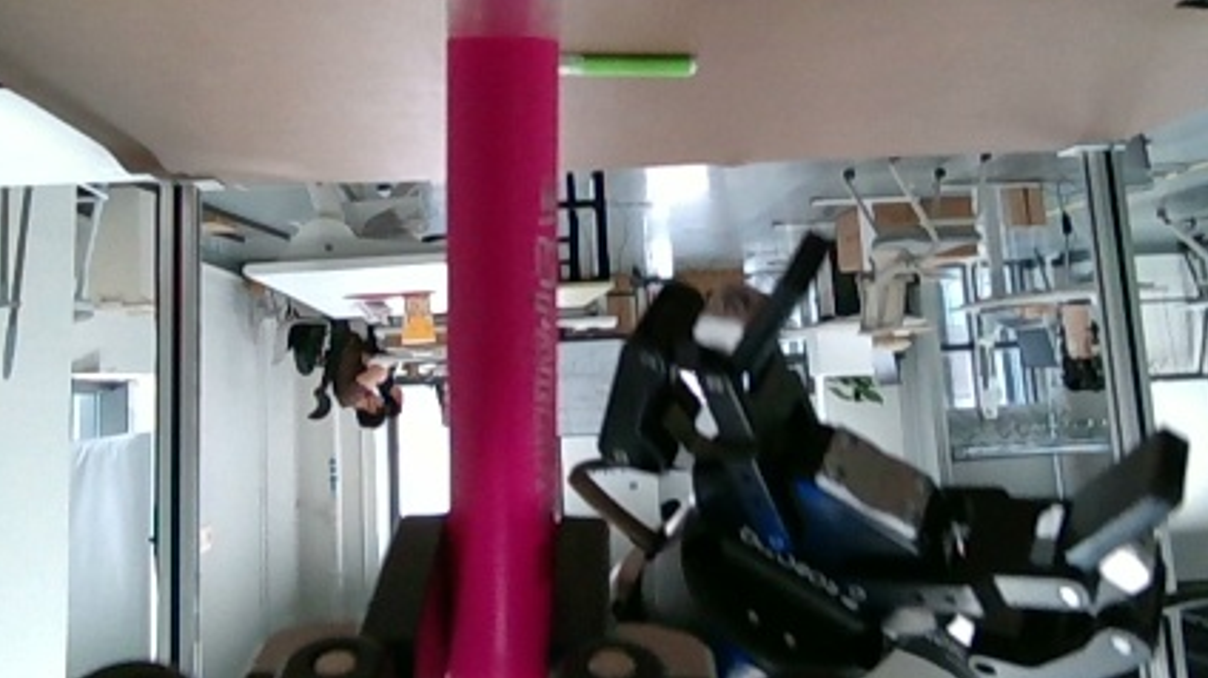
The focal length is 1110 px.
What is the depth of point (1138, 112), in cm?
122.1
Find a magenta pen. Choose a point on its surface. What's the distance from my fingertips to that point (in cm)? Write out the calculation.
Where the fingertips would meet: at (507, 585), depth ≈ 16.4 cm
Magenta pen: at (502, 266), depth ≈ 13.8 cm
Ahead = object depth - fingertip depth = 13.8 - 16.4 = -2.6 cm
Right of the fingertips ≈ 0.1 cm
Down from the fingertips ≈ -4.9 cm
Straight-line distance = √(ahead² + right² + down²) = √((-2.6)² + 0.1² + (-4.9)²) = 5.5 cm
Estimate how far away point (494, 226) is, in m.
0.14
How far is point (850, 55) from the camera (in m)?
0.94
